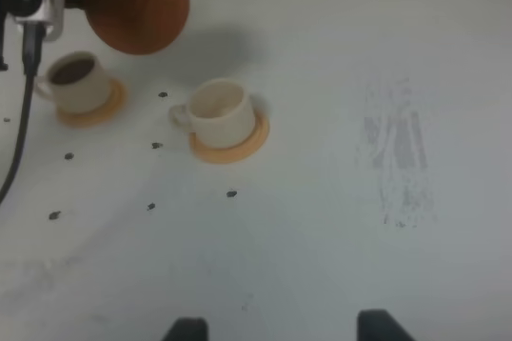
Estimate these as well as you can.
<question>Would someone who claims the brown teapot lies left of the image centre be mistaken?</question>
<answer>No</answer>
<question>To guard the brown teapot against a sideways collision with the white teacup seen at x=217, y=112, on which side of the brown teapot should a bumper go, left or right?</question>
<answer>Right</answer>
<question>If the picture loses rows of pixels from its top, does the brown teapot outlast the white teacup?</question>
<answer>No</answer>
